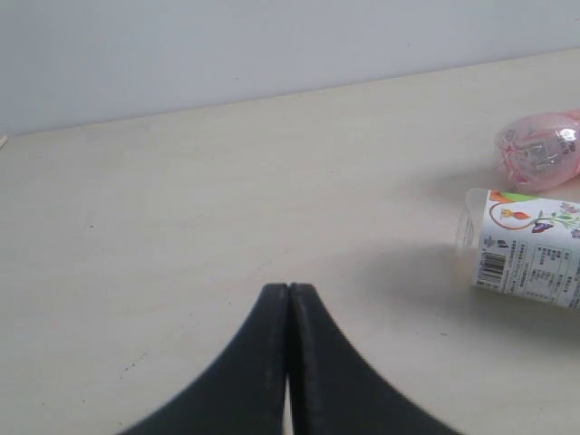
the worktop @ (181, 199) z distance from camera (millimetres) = 478
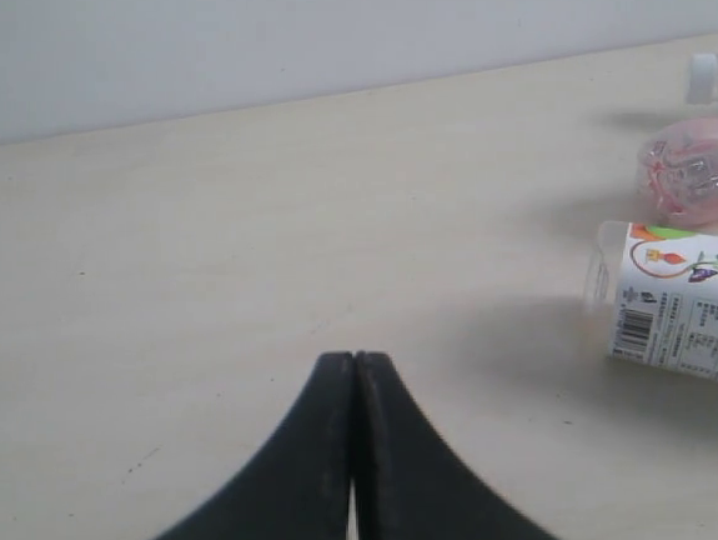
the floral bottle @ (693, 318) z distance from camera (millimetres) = 291
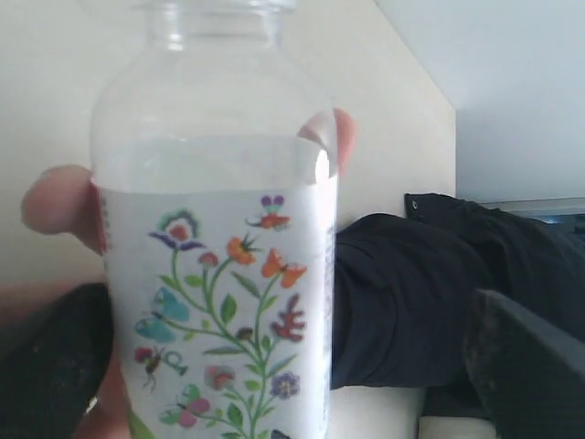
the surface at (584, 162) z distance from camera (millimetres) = 830
